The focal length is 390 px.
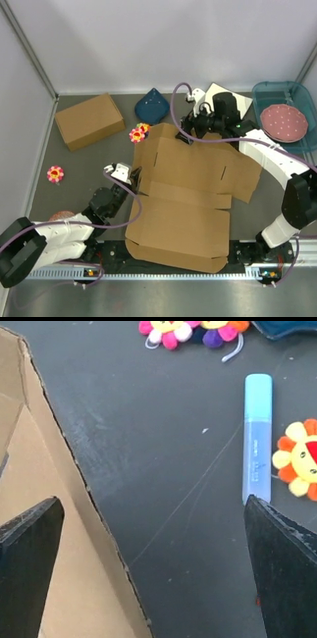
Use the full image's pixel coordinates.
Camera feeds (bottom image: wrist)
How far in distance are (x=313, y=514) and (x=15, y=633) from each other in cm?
27.7

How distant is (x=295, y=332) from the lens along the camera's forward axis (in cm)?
32.8

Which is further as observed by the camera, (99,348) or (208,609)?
(99,348)

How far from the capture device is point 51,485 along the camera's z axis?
0.19 m

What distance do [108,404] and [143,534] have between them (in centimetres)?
13.0

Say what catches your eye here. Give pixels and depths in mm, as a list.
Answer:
- blue marker [256,438]: 329 mm
- raised cardboard wall [80,529]: 182 mm

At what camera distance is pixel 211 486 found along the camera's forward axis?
1.125ft

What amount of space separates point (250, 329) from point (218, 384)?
0.07 m

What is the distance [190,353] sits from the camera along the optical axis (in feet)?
1.21

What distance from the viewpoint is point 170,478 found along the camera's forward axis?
35.0cm

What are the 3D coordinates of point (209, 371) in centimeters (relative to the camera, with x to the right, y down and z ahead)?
(4.9, -10.4, 36.3)

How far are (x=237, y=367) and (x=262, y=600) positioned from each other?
10.82 inches

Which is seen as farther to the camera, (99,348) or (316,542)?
(99,348)

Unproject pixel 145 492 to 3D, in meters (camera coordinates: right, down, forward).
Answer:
(-0.011, 0.011, 0.351)

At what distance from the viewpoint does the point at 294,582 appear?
0.10 meters

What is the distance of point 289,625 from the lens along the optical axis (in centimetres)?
10.5

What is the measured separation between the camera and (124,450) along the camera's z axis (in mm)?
361
